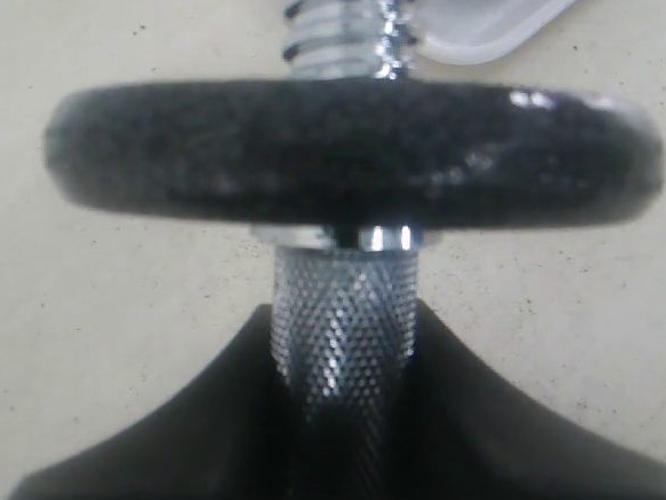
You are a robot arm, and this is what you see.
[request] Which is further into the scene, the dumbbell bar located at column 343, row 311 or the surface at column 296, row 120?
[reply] dumbbell bar located at column 343, row 311
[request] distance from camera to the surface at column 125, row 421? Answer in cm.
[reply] 22.5
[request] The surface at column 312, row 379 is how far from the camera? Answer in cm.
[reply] 9.3
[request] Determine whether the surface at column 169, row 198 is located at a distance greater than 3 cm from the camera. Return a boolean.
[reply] true
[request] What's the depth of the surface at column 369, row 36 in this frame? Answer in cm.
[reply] 8.6
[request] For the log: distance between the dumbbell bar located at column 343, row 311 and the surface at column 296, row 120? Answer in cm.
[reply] 3.6
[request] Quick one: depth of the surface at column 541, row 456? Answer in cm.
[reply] 6.6
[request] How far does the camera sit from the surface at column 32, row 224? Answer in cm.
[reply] 26.9
